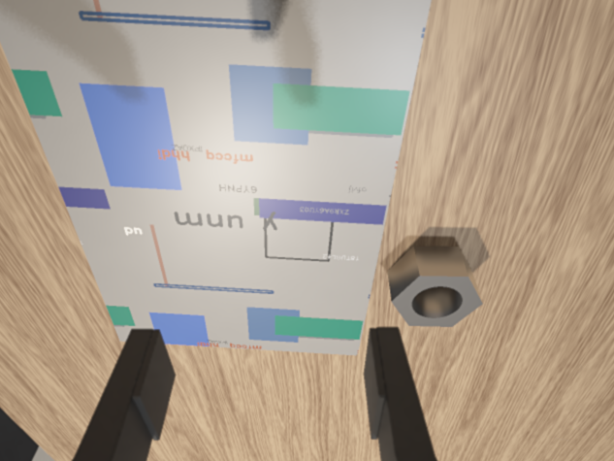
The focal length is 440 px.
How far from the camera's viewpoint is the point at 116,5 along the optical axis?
133 millimetres

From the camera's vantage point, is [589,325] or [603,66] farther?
[589,325]

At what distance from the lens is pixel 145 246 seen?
202 mm

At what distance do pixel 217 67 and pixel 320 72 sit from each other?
0.034 metres

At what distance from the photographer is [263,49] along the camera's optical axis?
140 mm

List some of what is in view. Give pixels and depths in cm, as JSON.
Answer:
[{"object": "book", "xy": [220, 130], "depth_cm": 16.1}, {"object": "nut", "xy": [433, 273], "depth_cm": 20.8}]

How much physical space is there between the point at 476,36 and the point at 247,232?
0.116m

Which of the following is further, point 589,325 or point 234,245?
point 589,325

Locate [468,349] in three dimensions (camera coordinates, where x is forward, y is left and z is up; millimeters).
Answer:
(280, -101, -74)

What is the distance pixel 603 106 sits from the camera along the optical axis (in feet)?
0.557

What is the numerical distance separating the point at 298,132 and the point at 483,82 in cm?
7.2

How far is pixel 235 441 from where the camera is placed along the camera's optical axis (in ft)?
1.256

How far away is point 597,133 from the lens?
177 millimetres

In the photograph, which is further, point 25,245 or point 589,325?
point 589,325

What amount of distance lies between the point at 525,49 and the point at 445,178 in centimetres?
5.9

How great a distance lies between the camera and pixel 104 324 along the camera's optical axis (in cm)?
27.8

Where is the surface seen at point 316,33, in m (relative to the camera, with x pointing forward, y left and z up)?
(0.137, -0.003, 0.061)

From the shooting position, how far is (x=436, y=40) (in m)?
0.156
